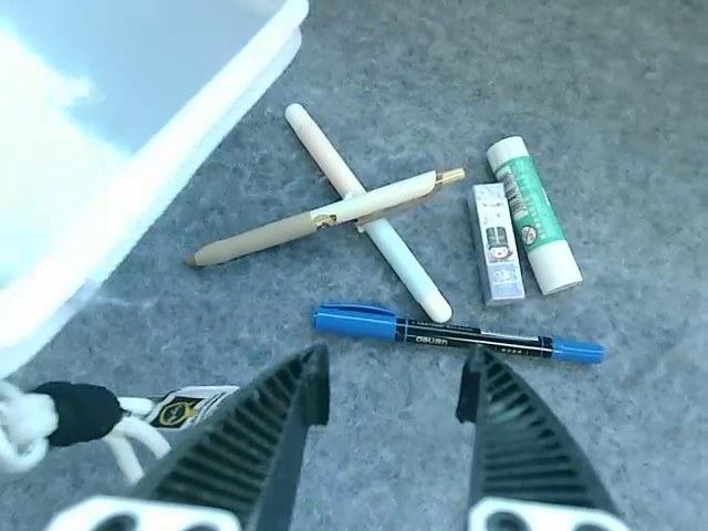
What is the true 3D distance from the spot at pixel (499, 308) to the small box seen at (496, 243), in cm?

~3 centimeters.

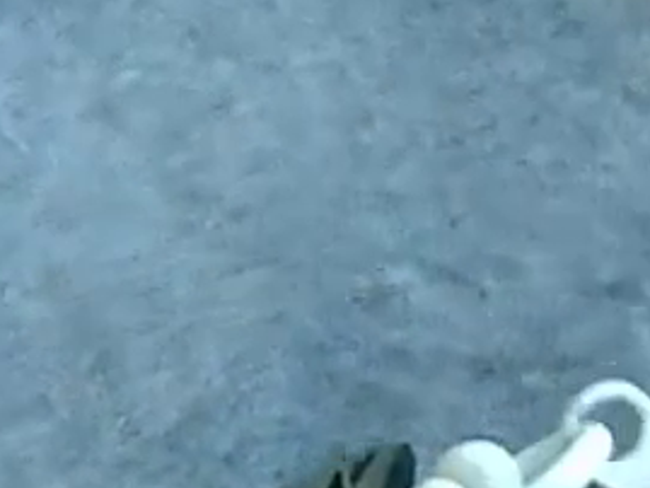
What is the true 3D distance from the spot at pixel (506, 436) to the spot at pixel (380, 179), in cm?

~8 centimeters.

